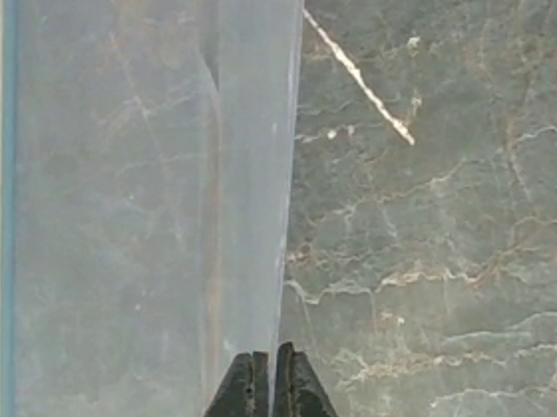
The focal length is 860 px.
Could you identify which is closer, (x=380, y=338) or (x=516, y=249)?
(x=516, y=249)

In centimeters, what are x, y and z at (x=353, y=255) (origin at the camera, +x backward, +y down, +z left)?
(-22.6, 1.2, -2.0)

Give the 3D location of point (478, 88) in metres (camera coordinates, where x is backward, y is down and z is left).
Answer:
(-0.194, -0.027, -0.045)

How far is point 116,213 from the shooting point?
316 millimetres

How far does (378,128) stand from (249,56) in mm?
56

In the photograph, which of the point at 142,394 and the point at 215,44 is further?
the point at 142,394

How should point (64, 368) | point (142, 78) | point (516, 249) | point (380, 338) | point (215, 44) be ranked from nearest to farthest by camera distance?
point (516, 249)
point (380, 338)
point (215, 44)
point (142, 78)
point (64, 368)

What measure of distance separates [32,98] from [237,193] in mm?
138

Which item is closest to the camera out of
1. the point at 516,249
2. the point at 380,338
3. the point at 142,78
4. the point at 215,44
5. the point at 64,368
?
the point at 516,249

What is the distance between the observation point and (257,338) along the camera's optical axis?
0.259m

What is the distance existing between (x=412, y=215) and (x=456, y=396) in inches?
1.76

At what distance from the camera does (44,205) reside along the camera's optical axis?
35.8 cm

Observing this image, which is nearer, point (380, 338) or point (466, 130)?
point (466, 130)

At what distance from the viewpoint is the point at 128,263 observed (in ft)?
1.022

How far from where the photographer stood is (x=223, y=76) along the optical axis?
0.877 feet

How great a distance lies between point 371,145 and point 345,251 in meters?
0.029

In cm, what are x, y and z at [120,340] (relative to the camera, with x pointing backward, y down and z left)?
(-31.8, 5.0, 5.9)

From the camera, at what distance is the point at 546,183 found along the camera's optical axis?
182 millimetres

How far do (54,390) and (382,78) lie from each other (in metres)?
0.221

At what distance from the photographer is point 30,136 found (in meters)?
0.364

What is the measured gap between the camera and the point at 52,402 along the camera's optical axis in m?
0.366

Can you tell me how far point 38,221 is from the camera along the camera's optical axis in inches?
14.27

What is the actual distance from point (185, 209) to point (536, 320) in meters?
0.132
